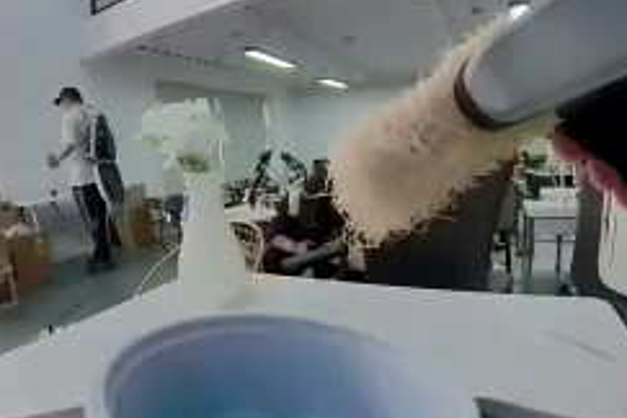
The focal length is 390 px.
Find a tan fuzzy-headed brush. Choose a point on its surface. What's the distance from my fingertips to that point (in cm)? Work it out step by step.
Where the fingertips would meet: pixel (310, 393), depth ≈ 11.0 cm
Tan fuzzy-headed brush: pixel (416, 156), depth ≈ 11.6 cm
Ahead = object depth - fingertip depth = 11.6 - 11.0 = 0.6 cm
Right of the fingertips ≈ 3.3 cm
Down from the fingertips ≈ -7.1 cm
Total distance = sqrt(ahead^2 + right^2 + down^2) = sqrt(0.6^2 + 3.3^2 + (-7.1)^2) = 7.9 cm
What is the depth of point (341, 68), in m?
5.057
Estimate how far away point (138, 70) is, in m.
4.814
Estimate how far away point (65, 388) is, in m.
0.358
